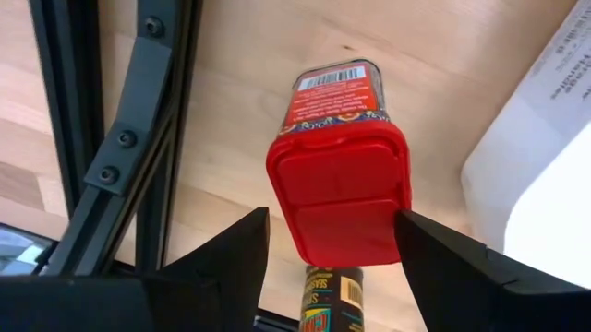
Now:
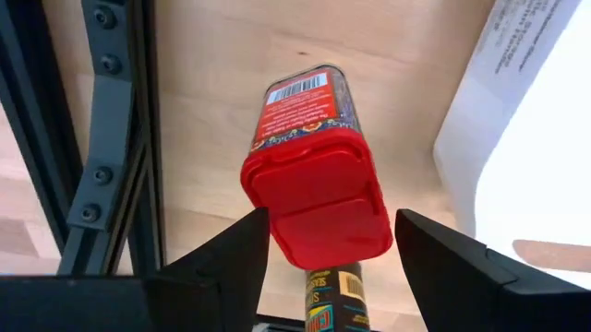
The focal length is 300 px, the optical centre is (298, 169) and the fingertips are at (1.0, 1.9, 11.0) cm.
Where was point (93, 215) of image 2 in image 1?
[111, 177]
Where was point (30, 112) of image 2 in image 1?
[64, 63]
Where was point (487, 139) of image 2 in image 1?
[529, 166]
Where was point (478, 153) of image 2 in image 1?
[516, 180]
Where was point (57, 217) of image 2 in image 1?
[72, 174]
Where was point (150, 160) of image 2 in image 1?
[173, 131]
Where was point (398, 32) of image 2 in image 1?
[449, 42]
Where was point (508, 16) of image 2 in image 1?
[577, 40]
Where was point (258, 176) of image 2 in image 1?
[285, 160]
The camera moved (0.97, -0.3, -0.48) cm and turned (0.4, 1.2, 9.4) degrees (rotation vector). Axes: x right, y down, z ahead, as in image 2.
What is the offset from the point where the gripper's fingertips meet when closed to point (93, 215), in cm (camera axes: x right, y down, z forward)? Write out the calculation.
Match in image 1: (111, 177)
Lens distortion: small
Without the rotation = (111, 177) rotated by (-0.4, -1.2, -9.4) degrees = (106, 211)
Shift in x = 106 - 93 = 13 px
Pixels from centre = 106 - 298 = -192 px
Depth = (focal length × move right - pixels from centre × move ahead) / shift = (300 × 0.97 - (-192) × (-0.48)) / 13 = (291 - 92.16) / 13 = 198.84 / 13 = 15.3 cm
Right of the camera ≈ -10.6 cm
Down from the camera ≈ 2.4 cm
From the fingertips = (right, down, depth) - fingertips = (-10.6, 2.4, 15.3) - (1.0, 1.9, 11.0) = (-11.6, 0.5, 4.3) cm
Between the fingers? no
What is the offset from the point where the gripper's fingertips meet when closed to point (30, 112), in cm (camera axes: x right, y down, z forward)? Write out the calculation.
Match in image 1: (64, 63)
Lens distortion: small
Without the rotation = (64, 63) rotated by (-0.4, -1.2, -9.4) degrees = (40, 104)
Shift in x = 40 - 30 = 10 px
Pixels from centre = 40 - 298 = -258 px
Depth = (focal length × move right - pixels from centre × move ahead) / shift = (300 × 0.97 - (-258) × (-0.48)) / 10 = (291 - 123.84) / 10 = 167.16 / 10 = 16.7 cm
Right of the camera ≈ -15.1 cm
Down from the camera ≈ -3.2 cm
From the fingertips = (right, down, depth) - fingertips = (-15.1, -3.2, 16.7) - (1.0, 1.9, 11.0) = (-16.1, -5.1, 5.7) cm
Between the fingers? no
